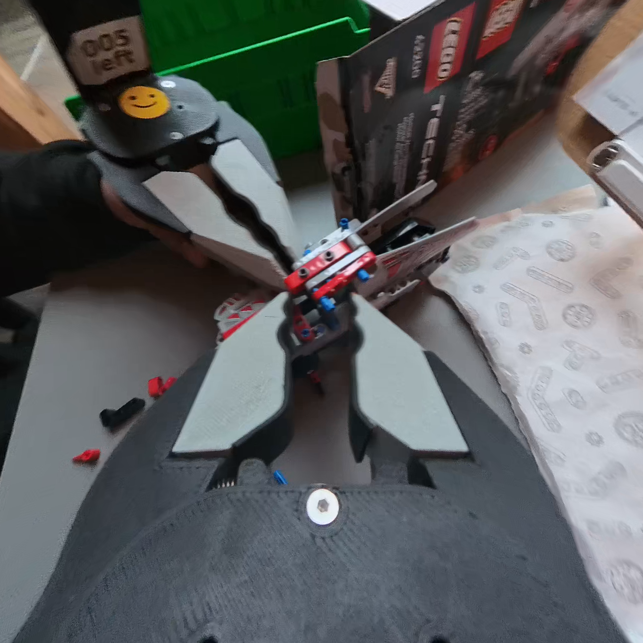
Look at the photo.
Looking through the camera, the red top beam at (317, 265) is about 14.2 centimeters away.
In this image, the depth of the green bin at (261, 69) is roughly 22.6 centimeters.
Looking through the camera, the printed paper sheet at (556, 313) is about 18.6 centimeters away.
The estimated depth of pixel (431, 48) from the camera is 14.4 centimeters.
